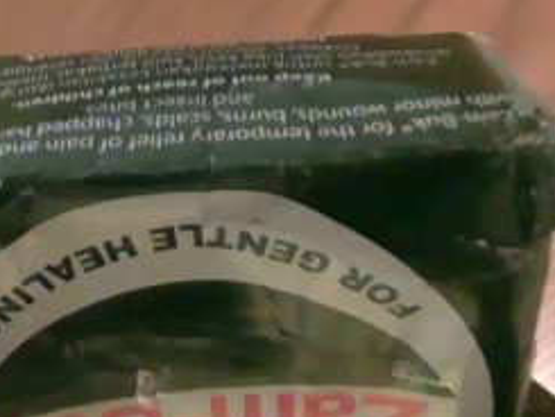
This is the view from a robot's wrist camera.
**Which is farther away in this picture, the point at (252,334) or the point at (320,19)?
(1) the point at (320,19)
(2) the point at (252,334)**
1

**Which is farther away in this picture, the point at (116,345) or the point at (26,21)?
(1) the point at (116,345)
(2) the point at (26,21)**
2

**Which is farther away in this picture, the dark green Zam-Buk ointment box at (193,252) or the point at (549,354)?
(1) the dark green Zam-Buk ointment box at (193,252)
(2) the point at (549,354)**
2

